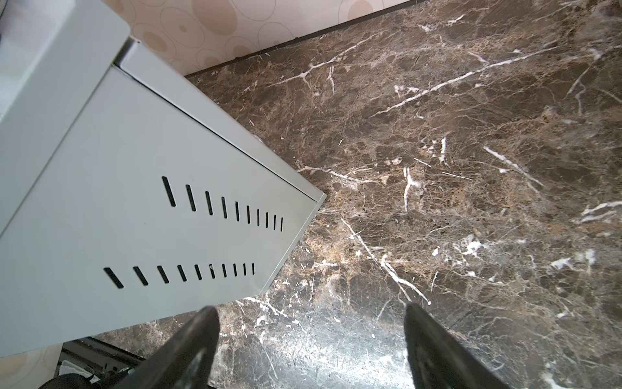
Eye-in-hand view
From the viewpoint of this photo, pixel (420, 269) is 32.3cm away.
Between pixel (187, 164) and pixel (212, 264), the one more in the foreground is pixel (187, 164).
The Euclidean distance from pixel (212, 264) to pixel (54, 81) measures 19.7cm.
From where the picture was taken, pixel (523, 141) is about 31.3cm away.
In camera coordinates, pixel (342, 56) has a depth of 47.4cm.
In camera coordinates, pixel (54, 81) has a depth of 10.2cm.
